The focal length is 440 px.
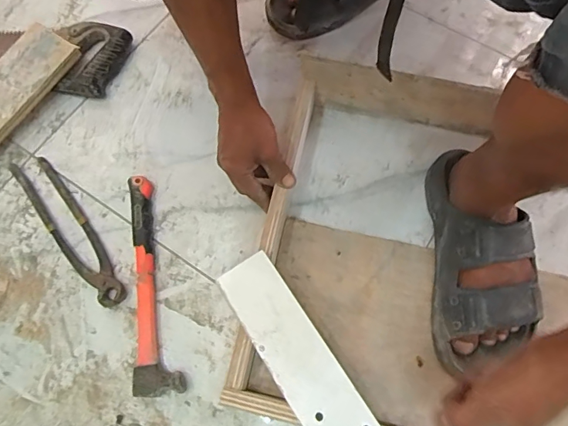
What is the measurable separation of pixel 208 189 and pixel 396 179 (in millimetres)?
245

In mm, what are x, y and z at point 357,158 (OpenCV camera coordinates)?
(98, -72, 586)

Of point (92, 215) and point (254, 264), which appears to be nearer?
point (254, 264)

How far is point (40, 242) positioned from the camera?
55.3cm

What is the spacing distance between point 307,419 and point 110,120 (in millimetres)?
457

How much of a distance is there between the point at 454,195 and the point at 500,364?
224 mm

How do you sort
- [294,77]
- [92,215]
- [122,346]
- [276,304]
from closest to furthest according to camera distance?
1. [276,304]
2. [122,346]
3. [92,215]
4. [294,77]

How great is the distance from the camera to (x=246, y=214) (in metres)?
0.565

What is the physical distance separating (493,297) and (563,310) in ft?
0.430

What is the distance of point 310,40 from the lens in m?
0.641

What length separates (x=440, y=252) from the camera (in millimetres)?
500

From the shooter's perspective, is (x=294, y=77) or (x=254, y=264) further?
(x=294, y=77)

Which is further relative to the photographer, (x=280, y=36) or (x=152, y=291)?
(x=280, y=36)

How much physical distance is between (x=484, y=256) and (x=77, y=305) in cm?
46.1

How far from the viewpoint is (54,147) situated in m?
0.594

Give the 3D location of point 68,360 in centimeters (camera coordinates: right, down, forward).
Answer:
(-24.5, 16.8, 50.3)

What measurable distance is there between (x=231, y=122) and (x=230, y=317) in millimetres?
226

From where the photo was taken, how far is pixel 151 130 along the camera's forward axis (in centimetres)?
60.2

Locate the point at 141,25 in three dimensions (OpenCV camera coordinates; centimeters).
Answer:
(-21.5, -28.2, 66.2)

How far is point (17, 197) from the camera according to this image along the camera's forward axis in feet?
1.887

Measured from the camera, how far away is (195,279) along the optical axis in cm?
53.2

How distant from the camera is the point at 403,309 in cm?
50.6

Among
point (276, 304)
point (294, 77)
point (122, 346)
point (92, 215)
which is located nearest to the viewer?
point (276, 304)
